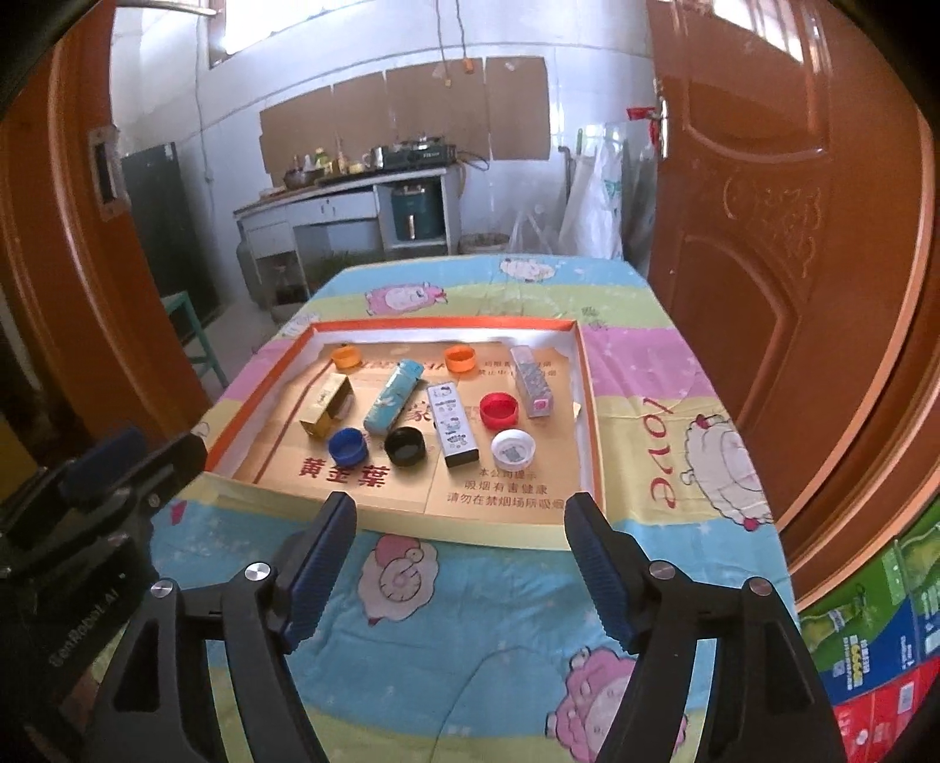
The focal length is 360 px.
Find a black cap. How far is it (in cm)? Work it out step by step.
Location: (406, 449)
Edge pixels: (385, 451), (424, 442)
Apparent size = sqrt((424 - 385)^2 + (451 - 442)^2) = 40 px
Real size: about 3.1 cm
Depth = focal length * real size / apparent size = 360 * 3.1 / 40 = 27.9 cm
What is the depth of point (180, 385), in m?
0.304
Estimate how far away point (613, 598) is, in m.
0.072
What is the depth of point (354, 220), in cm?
179.1
